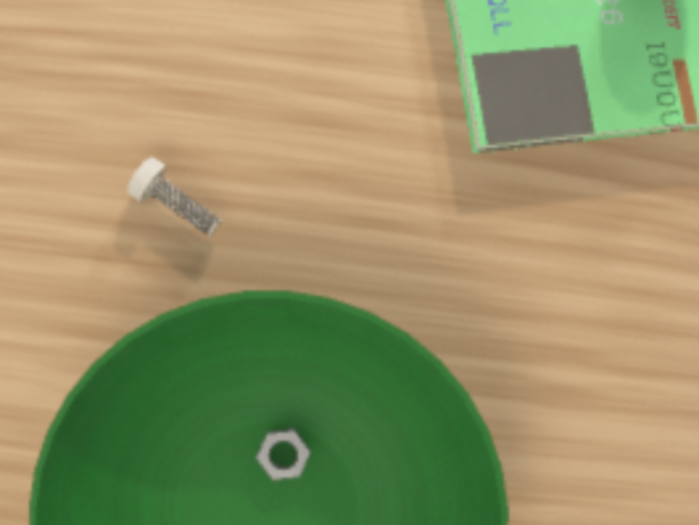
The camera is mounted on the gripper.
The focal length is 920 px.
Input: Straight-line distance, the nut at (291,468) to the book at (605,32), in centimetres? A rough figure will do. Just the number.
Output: 24
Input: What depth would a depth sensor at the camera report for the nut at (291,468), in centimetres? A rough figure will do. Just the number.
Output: 38
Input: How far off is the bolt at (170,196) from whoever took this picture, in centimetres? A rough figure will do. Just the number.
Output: 39
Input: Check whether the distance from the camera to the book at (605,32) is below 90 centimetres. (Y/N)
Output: Y.
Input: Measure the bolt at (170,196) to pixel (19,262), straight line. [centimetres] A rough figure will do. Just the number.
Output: 8
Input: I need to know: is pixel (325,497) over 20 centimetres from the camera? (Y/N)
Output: Y.
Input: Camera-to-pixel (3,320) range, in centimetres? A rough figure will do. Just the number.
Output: 39
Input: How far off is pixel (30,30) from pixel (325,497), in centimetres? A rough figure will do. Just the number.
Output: 25
